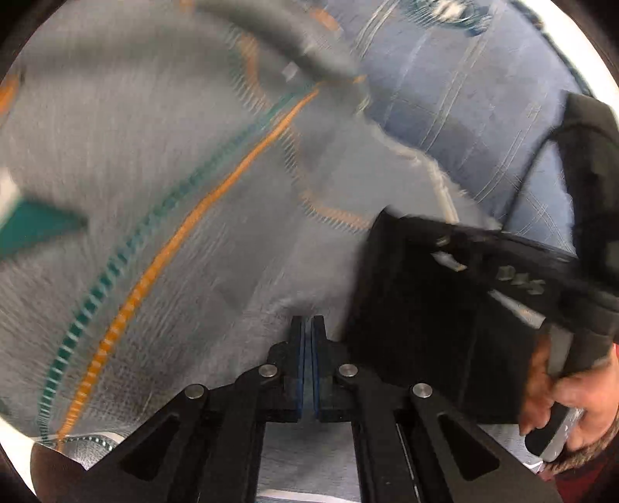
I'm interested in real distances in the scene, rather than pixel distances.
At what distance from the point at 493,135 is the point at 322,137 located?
33.8cm

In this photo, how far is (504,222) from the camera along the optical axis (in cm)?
37.4

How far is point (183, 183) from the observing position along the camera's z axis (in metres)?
0.076

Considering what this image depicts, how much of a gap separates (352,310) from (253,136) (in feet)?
0.380

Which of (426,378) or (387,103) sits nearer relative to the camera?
(426,378)

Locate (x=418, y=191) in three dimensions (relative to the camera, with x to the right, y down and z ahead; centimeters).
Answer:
(13.1, -8.2, 25.4)

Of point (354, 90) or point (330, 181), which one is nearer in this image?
point (330, 181)

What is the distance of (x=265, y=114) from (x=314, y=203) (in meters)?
0.079

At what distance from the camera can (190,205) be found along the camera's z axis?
0.080m

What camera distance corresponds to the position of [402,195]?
0.767 ft

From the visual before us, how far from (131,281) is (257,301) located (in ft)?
0.226

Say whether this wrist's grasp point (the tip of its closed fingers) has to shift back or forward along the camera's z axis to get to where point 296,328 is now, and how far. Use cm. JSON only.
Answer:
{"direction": "back", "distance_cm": 2.1}

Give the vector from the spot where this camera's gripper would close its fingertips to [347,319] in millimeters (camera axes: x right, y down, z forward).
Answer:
(24, 1, 9)

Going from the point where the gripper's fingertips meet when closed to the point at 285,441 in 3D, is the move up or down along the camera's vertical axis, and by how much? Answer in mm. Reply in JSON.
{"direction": "down", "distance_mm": 56}

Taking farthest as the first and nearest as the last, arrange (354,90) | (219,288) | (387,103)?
(387,103) → (354,90) → (219,288)

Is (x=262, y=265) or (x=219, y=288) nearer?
(x=219, y=288)

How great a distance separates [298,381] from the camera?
0.247ft

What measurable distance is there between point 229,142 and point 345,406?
11.6cm

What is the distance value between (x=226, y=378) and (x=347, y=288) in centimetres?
9.2

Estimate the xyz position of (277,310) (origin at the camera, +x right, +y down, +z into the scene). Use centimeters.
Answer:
(-1.6, 2.7, 12.4)

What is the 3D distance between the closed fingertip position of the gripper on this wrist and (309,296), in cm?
1.6

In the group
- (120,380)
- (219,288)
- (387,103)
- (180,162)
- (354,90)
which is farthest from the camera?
(387,103)

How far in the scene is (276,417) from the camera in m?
0.064

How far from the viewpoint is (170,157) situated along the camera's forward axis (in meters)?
0.070

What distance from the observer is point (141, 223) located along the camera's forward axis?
6.3 centimetres

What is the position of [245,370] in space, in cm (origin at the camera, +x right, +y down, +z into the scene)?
(-3.0, 5.2, 10.1)

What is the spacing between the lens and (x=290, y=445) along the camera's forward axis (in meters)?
0.094
